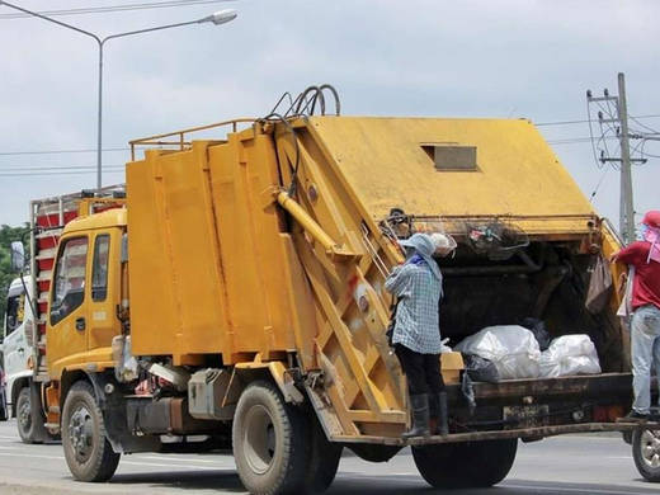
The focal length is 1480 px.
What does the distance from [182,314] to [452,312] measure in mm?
2481

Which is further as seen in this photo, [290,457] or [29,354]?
[29,354]

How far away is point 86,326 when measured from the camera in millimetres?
14837

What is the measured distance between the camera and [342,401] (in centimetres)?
1112

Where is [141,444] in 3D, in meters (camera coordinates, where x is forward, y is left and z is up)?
(13.92, 1.78, -1.86)

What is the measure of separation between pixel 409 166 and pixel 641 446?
4.59 metres

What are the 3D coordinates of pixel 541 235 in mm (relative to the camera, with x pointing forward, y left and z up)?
(11553, -1649, 94)

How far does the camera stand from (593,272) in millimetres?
11786

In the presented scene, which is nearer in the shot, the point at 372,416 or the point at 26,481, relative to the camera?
the point at 372,416

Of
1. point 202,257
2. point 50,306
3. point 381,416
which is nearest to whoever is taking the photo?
point 381,416

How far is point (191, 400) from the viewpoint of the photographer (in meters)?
12.8

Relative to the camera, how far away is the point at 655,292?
11228 millimetres

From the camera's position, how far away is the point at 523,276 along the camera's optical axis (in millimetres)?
12170

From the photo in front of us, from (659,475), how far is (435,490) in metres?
2.40

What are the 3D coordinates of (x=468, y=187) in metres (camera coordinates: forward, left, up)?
(11.70, -1.10, 0.48)

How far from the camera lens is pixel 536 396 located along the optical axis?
11.1m

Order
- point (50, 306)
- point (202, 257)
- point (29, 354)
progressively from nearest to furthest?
point (202, 257)
point (50, 306)
point (29, 354)

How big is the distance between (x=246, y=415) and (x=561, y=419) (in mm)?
2564

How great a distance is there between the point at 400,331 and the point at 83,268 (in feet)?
18.3

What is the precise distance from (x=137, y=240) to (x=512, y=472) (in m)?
4.82

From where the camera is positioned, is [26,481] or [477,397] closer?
[477,397]

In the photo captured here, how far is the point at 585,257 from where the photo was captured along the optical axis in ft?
39.1

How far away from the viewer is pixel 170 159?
1301 cm
